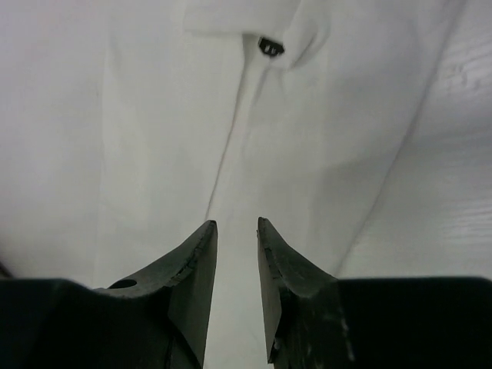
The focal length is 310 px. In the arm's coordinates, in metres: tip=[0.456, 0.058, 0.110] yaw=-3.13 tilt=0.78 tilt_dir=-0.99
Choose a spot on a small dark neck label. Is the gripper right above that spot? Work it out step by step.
Small dark neck label: at (272, 49)
Going straight down, the gripper lands at: (292, 190)
Gap right in the image: about -0.012 m
Gap up in the image: about 0.093 m
Image right, in the arm's axes = (cos(yaw), sin(yaw)) = (cos(-3.13), sin(-3.13)) = (-1.000, -0.012)
Image up, in the arm's axes = (-sin(yaw), cos(yaw)) = (0.012, -1.000)
Move = gap right * image right + gap up * image up = -0.012 * (-1.000, -0.012) + 0.093 * (0.012, -1.000) = (0.013, -0.093) m
New position = tip + move = (0.456, 0.058) + (0.013, -0.093) = (0.469, -0.035) m
Distance to move = sqrt(0.013^2 + (-0.093)^2) = 0.094 m
Lined up (within 0.02 m)? 0.094 >= 0.02, so no
